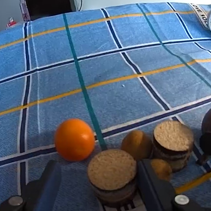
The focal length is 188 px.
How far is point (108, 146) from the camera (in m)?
0.170
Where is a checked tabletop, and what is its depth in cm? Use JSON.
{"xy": [134, 67], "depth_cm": 25.6}
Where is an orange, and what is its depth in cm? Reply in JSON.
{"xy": [74, 139], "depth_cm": 14.7}
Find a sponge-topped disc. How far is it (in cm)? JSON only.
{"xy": [112, 177], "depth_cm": 11.6}
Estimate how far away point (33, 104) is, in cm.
22.5
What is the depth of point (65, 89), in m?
0.241
